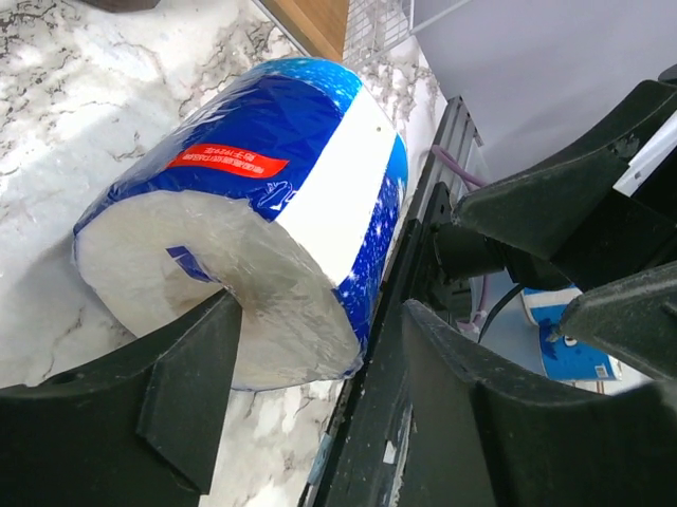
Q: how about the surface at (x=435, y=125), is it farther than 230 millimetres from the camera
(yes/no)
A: yes
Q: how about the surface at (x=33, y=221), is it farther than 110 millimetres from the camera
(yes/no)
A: yes
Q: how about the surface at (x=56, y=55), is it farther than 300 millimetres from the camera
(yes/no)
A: no
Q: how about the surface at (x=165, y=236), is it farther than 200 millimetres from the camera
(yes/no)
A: no
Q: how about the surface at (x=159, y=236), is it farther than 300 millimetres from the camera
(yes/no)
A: no
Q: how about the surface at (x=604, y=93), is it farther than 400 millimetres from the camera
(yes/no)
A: yes
